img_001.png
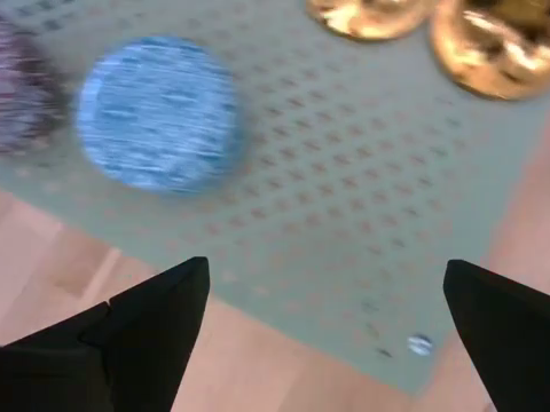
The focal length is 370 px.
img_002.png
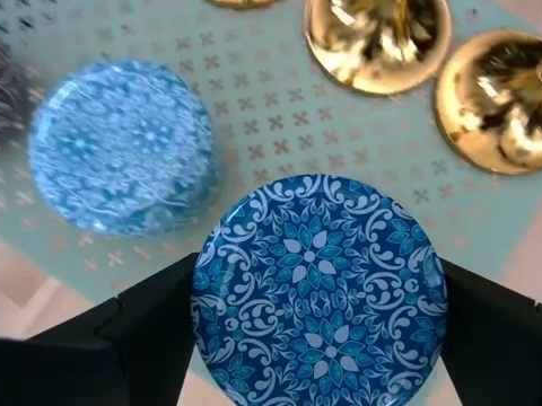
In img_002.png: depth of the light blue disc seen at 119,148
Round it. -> I'd estimate 12 cm.
